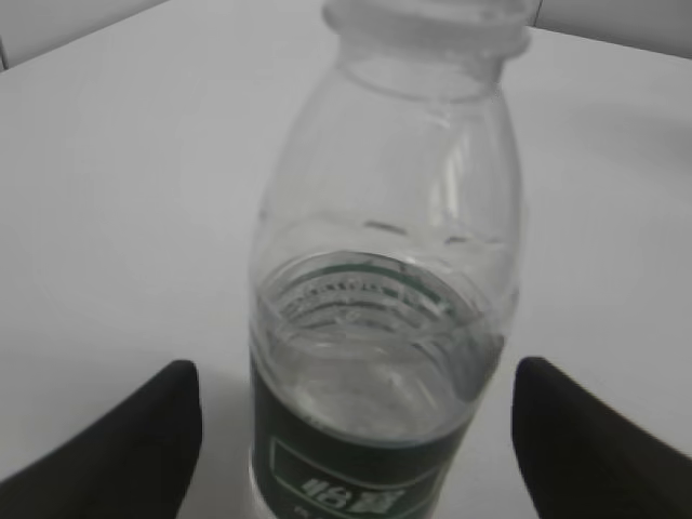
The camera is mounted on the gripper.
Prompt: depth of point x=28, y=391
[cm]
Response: 20.0 centimeters

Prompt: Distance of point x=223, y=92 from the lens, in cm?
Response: 37.0 centimeters

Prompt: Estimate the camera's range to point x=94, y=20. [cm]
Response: 43.8 centimeters

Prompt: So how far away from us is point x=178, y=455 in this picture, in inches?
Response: 3.3 inches

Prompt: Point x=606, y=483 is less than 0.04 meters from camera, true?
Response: no

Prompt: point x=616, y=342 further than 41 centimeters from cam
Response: no

